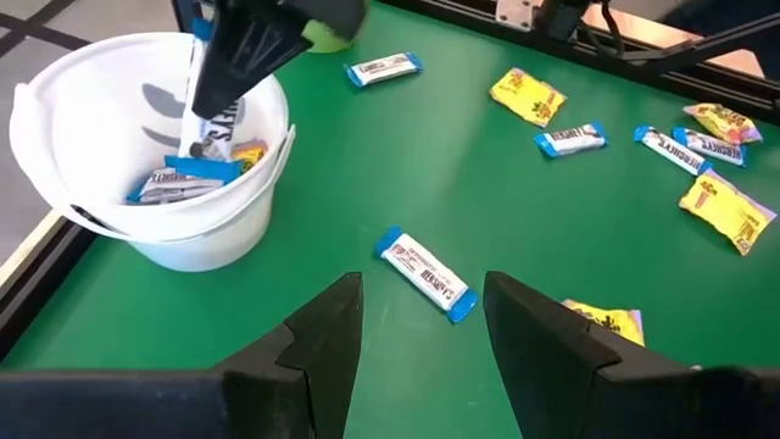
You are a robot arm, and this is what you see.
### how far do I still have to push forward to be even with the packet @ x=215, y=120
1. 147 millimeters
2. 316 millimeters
1

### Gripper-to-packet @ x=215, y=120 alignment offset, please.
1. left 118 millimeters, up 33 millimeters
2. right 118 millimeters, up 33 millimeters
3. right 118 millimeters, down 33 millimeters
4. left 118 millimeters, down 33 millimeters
1

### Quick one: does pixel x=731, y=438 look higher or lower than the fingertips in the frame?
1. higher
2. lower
2

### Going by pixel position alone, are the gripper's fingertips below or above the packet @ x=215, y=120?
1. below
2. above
1

